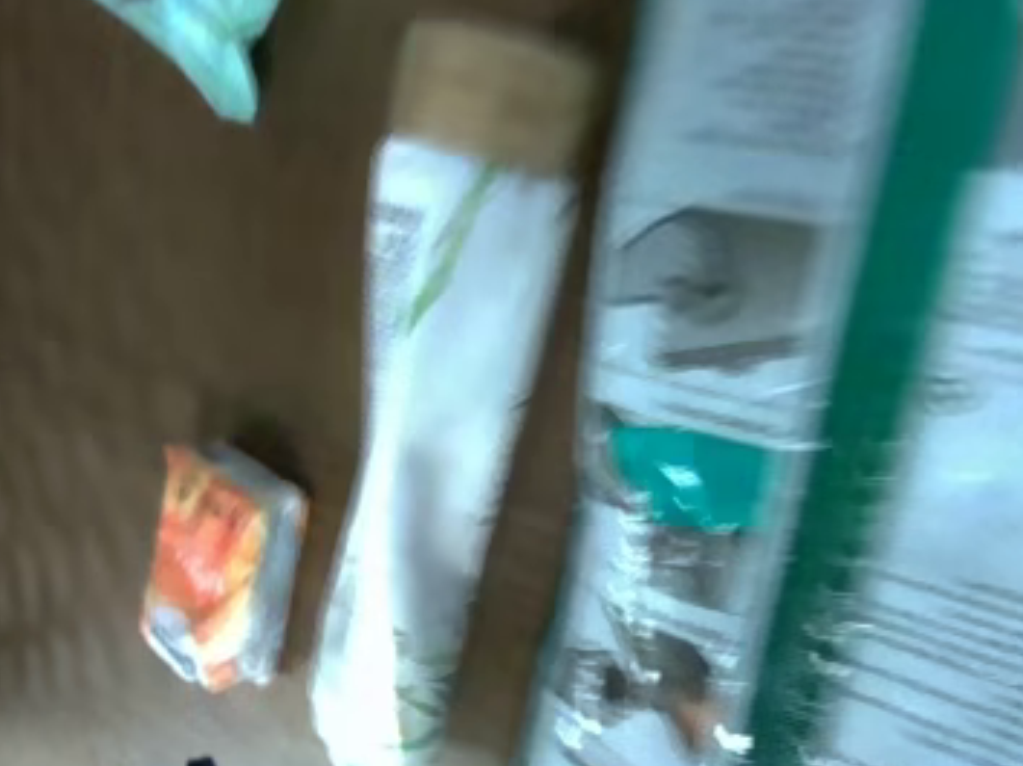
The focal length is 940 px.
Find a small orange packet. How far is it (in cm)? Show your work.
Location: (229, 521)
Opposite edges: (205, 689), (240, 454)
Apparent size = √((240 - 205)² + (689 - 454)²) = 238 px
Actual size ≈ 7.8 cm
Distance from the camera = focal length × actual size / apparent size = 940 × 7.8 / 238 = 30.8 cm
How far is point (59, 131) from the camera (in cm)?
36.4
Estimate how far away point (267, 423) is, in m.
0.317
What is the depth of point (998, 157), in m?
0.175
